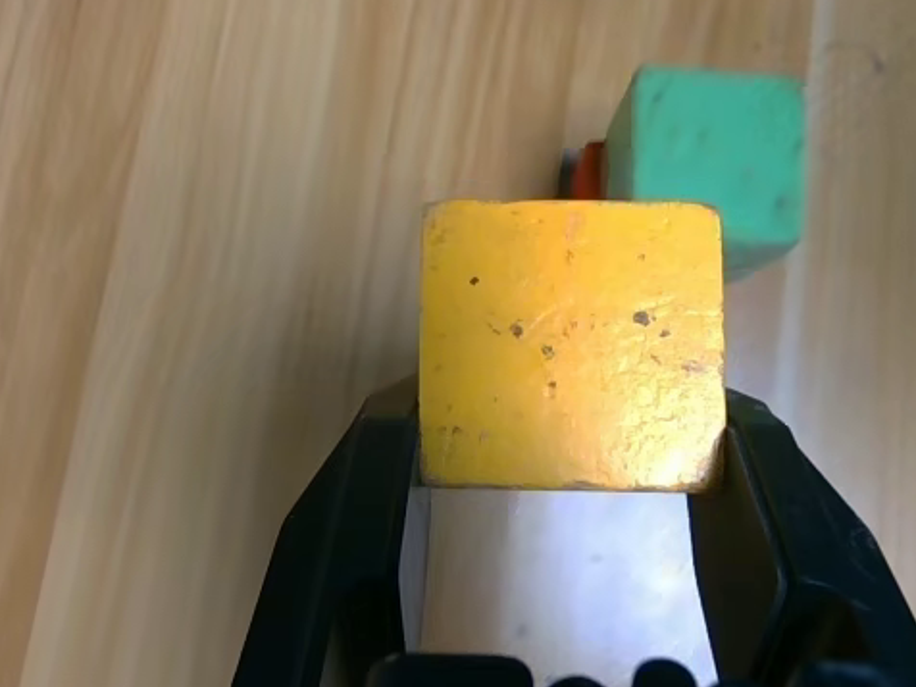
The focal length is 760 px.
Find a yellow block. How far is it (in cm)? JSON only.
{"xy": [574, 345], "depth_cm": 10.4}
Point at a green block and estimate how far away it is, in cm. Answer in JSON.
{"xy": [707, 137], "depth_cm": 17.6}
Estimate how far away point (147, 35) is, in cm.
25.2
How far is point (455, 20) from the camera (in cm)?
25.9
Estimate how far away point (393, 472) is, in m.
0.093
